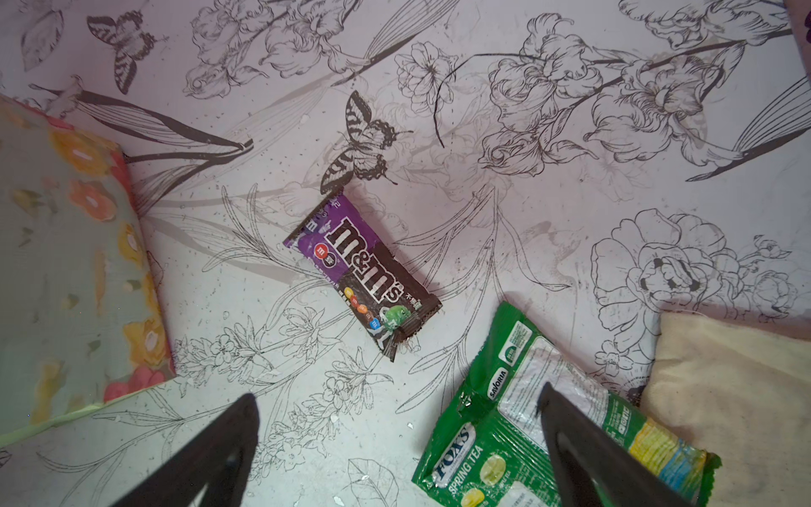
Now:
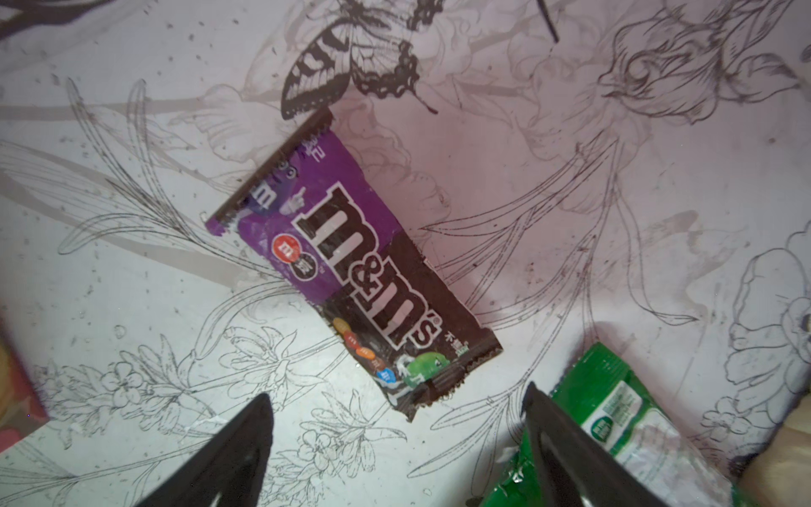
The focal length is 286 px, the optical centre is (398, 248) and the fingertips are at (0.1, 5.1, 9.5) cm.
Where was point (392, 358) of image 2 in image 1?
[377, 310]
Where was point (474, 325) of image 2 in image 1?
[424, 291]
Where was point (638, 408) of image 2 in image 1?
[529, 336]
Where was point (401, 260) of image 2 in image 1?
[380, 256]
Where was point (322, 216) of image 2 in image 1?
[338, 232]
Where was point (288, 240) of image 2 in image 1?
[322, 246]
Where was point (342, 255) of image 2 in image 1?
[348, 251]
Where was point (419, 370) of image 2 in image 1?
[392, 317]
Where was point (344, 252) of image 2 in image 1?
[349, 250]
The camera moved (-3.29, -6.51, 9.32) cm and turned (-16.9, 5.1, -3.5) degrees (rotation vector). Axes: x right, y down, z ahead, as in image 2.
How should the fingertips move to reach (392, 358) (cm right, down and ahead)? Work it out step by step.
Same point in image 1: (377, 310)
Lens distortion: small
Corrected for the turn = (377, 310) rotated by (16.9, -5.1, 3.5) degrees = (350, 223)
Shift in y = 223 - 358 = -135 px
Pixels from centre = 223 - 248 = -25 px
Depth = (focal length * move down - pixels from centre * move ahead) / shift = (286 * (-6.51) - (-25) * 9.32) / (-135) = (-1861.86 - (-233)) / (-135) = -1628.86 / (-135) = 12.1 cm
Right of the camera ~ -0.2 cm
Down from the camera ~ 4.4 cm
Offset = (right, down, depth) - fingertips = (-0.2, 4.4, 12.1) - (0.1, 5.1, 9.5) = (-0.3, -0.7, 2.6) cm
Between the fingers? no
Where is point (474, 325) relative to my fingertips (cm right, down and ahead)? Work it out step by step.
Same point in image 1: (424, 291)
Lens distortion: small
Corrected for the turn = (424, 291) rotated by (16.9, -5.1, 3.5) degrees = (398, 207)
Shift in y = 207 - 325 = -118 px
Pixels from centre = 207 - 248 = -41 px
Depth = (focal length * move down - pixels from centre * move ahead) / shift = (286 * (-6.51) - (-41) * 9.32) / (-118) = (-1861.86 - (-382.12)) / (-118) = -1479.74 / (-118) = 12.5 cm
Right of the camera ~ 3.4 cm
Down from the camera ~ 3.1 cm
Offset = (right, down, depth) - fingertips = (3.4, 3.1, 12.5) - (0.1, 5.1, 9.5) = (3.3, -2.0, 3.0) cm
Between the fingers? no
